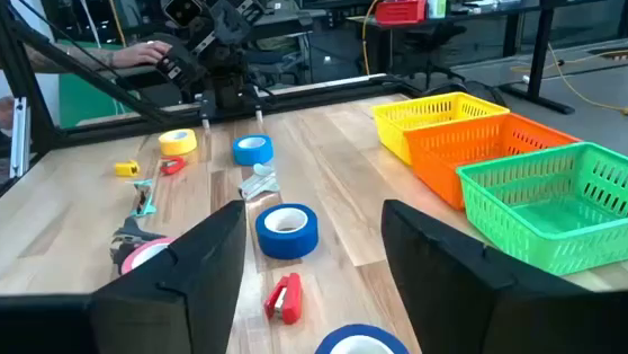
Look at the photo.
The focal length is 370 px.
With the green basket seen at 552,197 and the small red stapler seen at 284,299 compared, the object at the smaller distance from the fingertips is the small red stapler.
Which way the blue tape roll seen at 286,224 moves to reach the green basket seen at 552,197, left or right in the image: right.
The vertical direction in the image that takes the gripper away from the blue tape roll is up.
